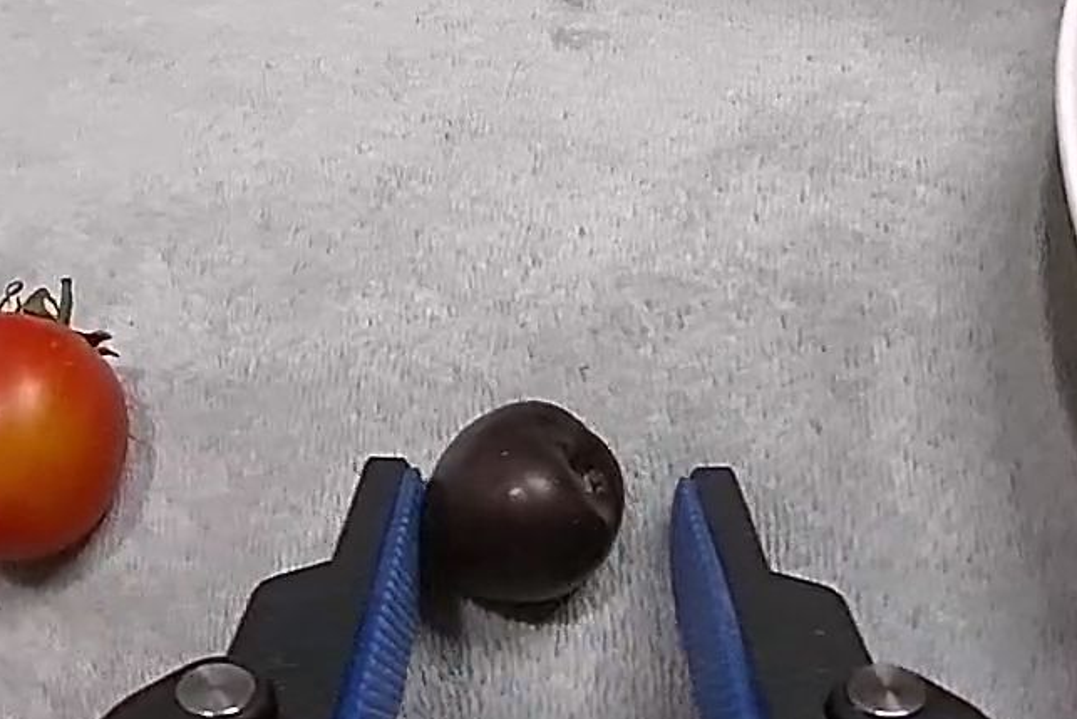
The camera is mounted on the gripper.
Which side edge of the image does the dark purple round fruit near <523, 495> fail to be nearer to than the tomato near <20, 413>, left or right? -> left
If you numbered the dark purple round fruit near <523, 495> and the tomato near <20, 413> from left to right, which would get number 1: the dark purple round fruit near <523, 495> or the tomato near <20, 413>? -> the tomato
